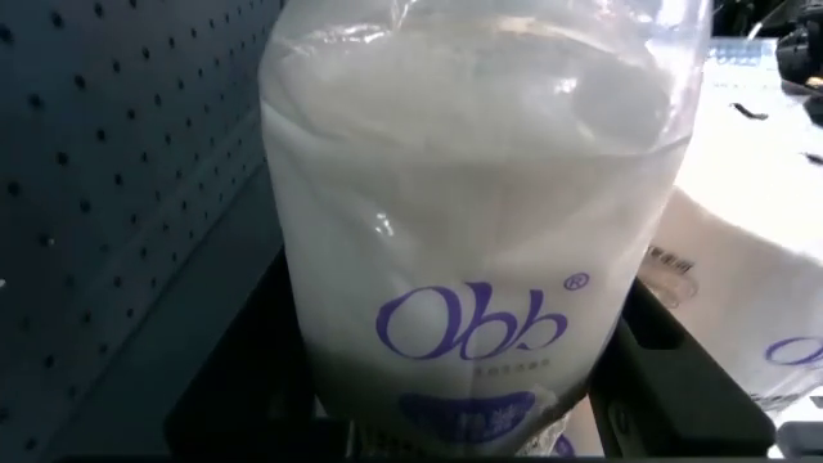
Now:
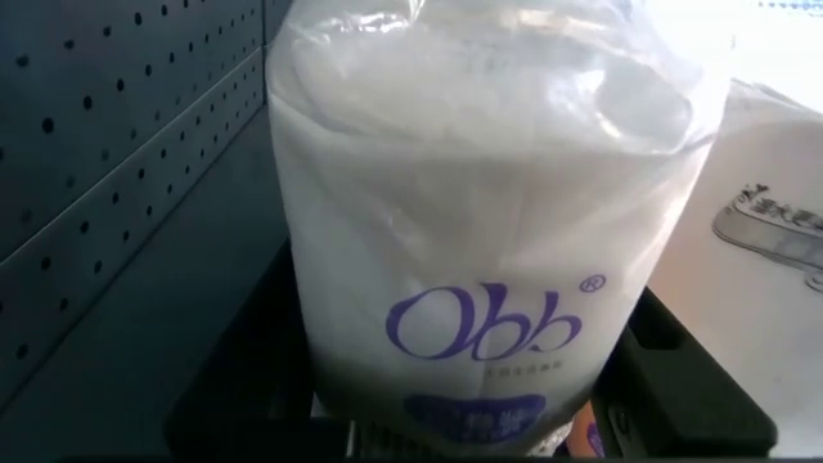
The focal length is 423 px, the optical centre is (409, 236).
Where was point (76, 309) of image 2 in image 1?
[113, 349]
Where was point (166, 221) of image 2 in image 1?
[186, 269]
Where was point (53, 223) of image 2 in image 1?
[95, 282]
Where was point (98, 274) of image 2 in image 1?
[131, 318]
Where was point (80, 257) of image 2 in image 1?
[116, 307]
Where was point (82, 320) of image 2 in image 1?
[118, 359]
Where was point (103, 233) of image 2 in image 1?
[134, 285]
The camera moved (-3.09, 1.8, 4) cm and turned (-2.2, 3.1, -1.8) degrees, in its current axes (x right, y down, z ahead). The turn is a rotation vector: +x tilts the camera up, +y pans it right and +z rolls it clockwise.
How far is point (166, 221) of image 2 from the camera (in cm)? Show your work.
Match in image 1: (186, 269)
Lens distortion: small
With the camera's turn undone = (186, 269) rotated by (2.2, -3.1, 1.8) degrees = (156, 246)
Disparity in y = 246 − 221 = 25 px
Pixels from centre = 246 − 236 = 10 px
Depth = (focal length × move down − pixels from centre × move ahead) / disparity = (423 × 1.8 − 10 × 4) / 25 = (761.4 − 40) / 25 = 721.4 / 25 = 28.9 cm
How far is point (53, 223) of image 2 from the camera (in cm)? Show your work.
Match in image 1: (95, 282)
Lens distortion: small
With the camera's turn undone = (95, 282) rotated by (2.2, -3.1, 1.8) degrees = (58, 257)
Disparity in y = 257 − 223 = 34 px
Pixels from centre = 257 − 236 = 21 px
Depth = (focal length × move down − pixels from centre × move ahead) / disparity = (423 × 1.8 − 21 × 4) / 34 = (761.4 − 84) / 34 = 677.4 / 34 = 19.9 cm
